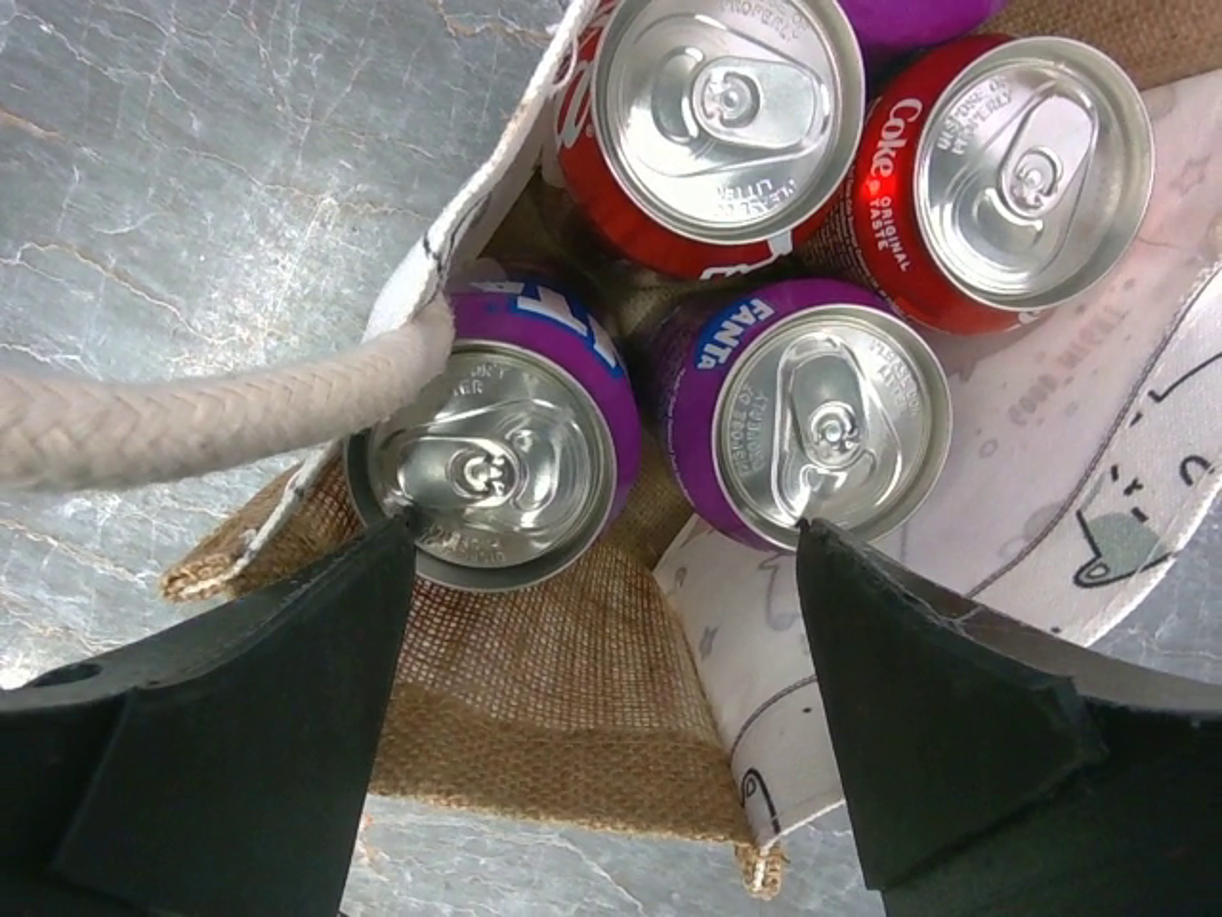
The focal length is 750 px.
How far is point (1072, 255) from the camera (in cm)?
15.8
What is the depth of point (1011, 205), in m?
0.151
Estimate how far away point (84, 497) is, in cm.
24.7
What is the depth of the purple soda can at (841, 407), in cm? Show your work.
True size ≈ 6.4 cm
Endpoints: (661, 433), (948, 393)
Size in pixels = √((948 − 661)² + (433 − 393)²) = 290 px
Depth = focal length × true size ÷ size in pixels = 750 × 6.4 ÷ 290 = 16.6 cm
